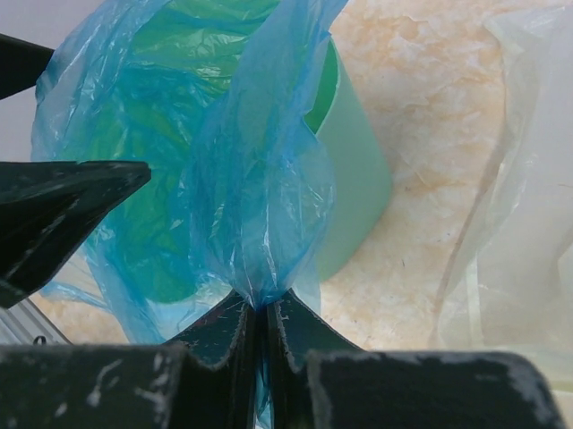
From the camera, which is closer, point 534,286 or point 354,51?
point 534,286

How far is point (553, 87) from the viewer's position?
1.086 ft

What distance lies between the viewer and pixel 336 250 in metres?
0.41

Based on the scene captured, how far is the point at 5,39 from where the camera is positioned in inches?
7.30

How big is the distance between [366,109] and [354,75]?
5.1 cm

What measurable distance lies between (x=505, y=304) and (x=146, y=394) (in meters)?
0.39

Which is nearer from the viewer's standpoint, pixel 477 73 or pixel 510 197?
pixel 510 197

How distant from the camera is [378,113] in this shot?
475 millimetres

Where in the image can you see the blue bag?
[260, 179]

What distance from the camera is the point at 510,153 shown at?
35.7 cm

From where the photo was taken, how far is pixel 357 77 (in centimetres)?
49.4

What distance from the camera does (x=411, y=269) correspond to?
1.402 feet

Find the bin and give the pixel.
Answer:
(354,188)

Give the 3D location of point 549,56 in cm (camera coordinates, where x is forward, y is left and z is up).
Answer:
(33.9, -22.7, 13.6)

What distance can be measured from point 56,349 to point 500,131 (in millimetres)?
465

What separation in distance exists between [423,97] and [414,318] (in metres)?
0.25

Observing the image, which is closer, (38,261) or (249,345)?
(249,345)

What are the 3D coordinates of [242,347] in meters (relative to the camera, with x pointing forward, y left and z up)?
(0.072, 0.008, -0.025)

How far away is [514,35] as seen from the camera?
380 mm
